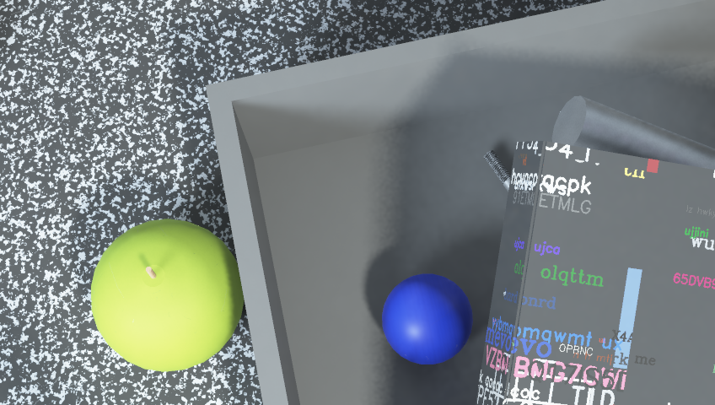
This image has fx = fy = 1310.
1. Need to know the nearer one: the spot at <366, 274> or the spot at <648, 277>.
The spot at <648, 277>
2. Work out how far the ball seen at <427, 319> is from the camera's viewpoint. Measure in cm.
About 57.9cm
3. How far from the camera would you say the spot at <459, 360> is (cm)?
About 61.3cm
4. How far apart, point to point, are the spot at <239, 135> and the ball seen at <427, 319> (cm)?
About 11.7cm
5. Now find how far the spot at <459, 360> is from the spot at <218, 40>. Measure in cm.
About 20.8cm
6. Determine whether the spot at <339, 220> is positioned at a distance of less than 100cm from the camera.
Yes
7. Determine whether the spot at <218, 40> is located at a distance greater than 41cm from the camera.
Yes
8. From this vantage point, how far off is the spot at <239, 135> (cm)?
About 58.6cm
